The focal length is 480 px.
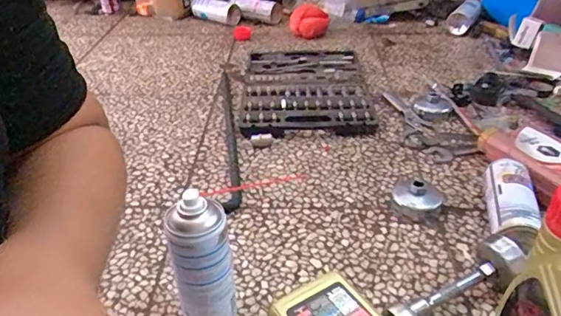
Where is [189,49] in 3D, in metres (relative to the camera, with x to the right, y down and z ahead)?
(-0.239, -0.284, 1.255)

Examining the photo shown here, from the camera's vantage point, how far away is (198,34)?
1.342m

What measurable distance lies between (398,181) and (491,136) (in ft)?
0.709

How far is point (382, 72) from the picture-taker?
1121mm

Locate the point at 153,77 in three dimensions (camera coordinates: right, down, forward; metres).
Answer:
(-0.301, -0.191, 1.132)

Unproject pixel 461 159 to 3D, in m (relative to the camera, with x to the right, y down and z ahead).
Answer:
(0.319, 0.002, 0.841)

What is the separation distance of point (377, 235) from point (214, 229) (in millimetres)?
292

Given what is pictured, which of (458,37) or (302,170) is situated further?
(458,37)

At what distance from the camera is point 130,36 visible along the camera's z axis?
1.350 metres

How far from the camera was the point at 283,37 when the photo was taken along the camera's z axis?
50.48 inches

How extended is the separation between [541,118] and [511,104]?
0.207 ft

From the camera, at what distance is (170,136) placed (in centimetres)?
91.3

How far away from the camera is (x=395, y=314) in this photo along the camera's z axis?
53.7cm

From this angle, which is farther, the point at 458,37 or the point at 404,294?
the point at 458,37

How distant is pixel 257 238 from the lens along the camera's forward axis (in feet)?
2.255

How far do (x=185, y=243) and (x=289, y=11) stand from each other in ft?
3.319

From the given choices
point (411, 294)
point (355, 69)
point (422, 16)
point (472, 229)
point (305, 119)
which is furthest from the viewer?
point (422, 16)

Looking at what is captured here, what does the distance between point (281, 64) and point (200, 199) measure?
2.281ft

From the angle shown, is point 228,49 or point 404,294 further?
point 228,49

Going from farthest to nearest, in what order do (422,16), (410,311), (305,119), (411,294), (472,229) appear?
(422,16), (305,119), (472,229), (411,294), (410,311)

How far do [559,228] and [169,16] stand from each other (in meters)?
1.270

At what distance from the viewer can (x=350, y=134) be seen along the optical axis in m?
0.888

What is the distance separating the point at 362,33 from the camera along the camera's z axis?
4.351ft
